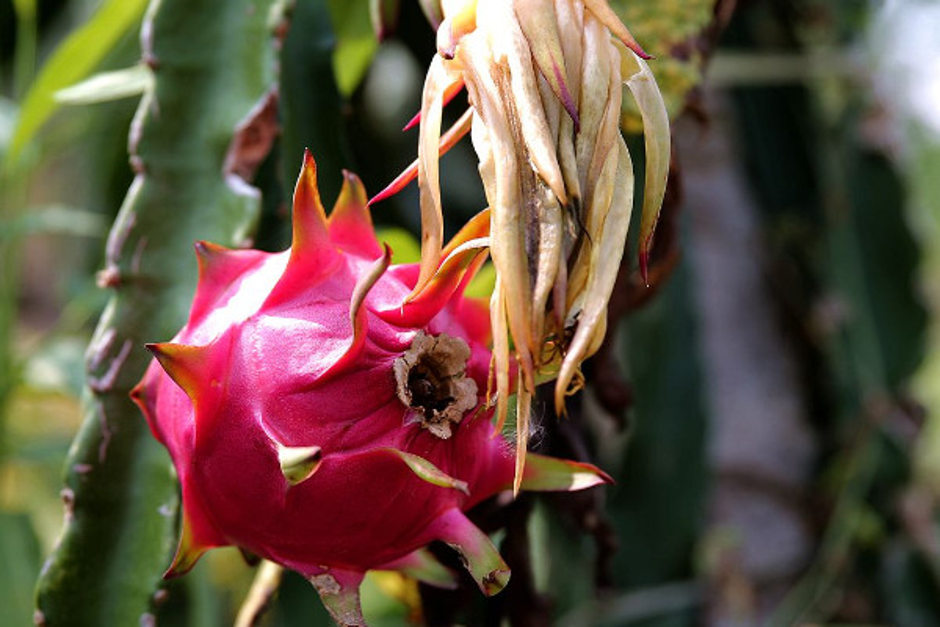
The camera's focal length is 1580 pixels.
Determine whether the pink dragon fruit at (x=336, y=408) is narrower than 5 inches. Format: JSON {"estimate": true}
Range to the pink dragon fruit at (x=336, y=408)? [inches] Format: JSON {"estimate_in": 14.9}
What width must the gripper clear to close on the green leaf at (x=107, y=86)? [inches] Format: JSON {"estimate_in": 0.4}
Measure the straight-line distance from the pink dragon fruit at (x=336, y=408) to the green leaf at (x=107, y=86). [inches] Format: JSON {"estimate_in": 10.0}
